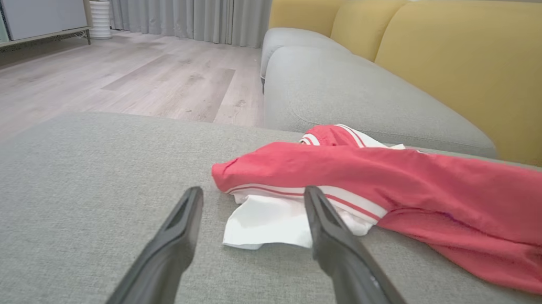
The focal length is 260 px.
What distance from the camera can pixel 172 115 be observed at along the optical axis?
1.289 metres

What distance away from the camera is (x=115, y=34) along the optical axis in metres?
3.076

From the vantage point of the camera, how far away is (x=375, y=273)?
6.6 cm

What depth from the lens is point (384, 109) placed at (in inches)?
26.59

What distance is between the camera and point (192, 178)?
0.886ft

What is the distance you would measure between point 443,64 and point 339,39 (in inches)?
56.11

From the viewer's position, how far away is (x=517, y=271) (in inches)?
8.07

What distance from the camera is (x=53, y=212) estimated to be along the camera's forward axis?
205 millimetres

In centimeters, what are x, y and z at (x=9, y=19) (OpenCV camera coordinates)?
(-168.5, -86.8, 151.5)

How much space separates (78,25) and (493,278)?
10.008ft

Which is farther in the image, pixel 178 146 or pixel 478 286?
pixel 178 146

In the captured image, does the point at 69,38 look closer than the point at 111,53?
No

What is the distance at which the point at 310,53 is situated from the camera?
123.4cm

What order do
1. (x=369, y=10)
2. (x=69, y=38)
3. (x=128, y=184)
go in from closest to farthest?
(x=128, y=184)
(x=369, y=10)
(x=69, y=38)

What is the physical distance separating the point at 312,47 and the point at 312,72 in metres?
0.588

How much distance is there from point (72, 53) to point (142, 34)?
136.2 cm

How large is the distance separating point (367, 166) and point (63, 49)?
2837mm

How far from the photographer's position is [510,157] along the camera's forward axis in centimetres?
67.7

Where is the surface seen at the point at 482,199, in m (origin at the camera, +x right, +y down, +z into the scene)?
(0.183, 0.041, 0.226)

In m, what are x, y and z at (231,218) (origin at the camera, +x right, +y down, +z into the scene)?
(-0.033, 0.057, 0.210)

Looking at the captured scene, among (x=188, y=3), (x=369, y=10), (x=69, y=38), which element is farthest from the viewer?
(x=188, y=3)

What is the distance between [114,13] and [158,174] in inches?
157.49

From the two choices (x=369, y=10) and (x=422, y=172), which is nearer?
(x=422, y=172)
